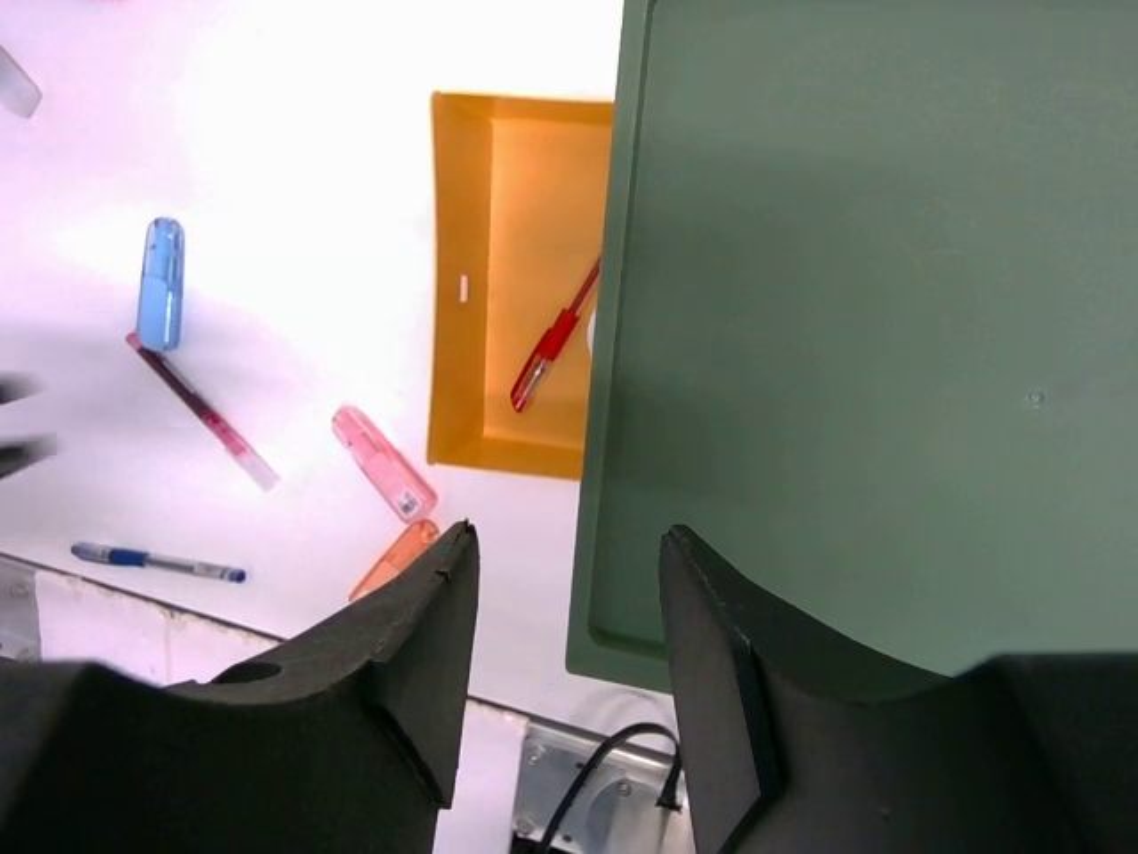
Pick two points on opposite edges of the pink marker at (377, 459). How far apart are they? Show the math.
Actual size: about 8.7 cm
Edge pixels: (336, 411), (425, 515)
Size in pixels = sqrt((425 - 336)^2 + (515 - 411)^2) = 137 px
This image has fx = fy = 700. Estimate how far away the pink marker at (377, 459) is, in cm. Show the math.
Depth = focal length * actual size / size in pixels = 700 * 8.7 / 137 = 44.5 cm
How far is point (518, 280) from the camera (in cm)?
39.7
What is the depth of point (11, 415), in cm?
51.8
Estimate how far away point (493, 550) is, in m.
0.444
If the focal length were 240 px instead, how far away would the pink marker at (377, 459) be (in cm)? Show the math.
Depth = focal length * actual size / size in pixels = 240 * 8.7 / 137 = 15.2 cm
